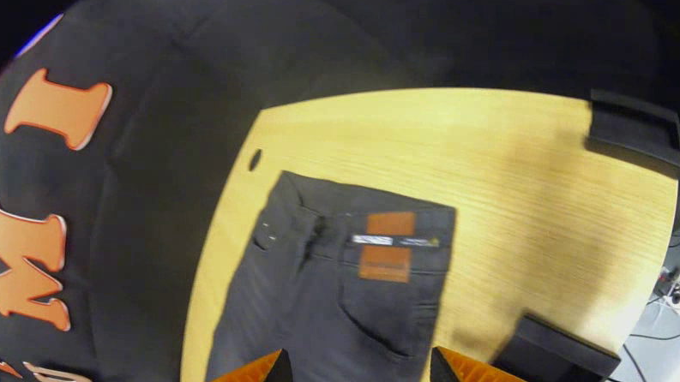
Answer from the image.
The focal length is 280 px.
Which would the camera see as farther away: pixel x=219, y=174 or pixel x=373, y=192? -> Pixel x=219, y=174
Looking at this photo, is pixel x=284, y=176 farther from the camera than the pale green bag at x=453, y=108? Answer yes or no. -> Pale green bag not visible
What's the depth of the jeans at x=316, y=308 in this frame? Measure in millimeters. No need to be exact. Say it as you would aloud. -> Two hundred thirty-three millimetres
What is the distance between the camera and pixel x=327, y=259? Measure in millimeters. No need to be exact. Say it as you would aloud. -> Two hundred forty-five millimetres
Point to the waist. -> x=359, y=210
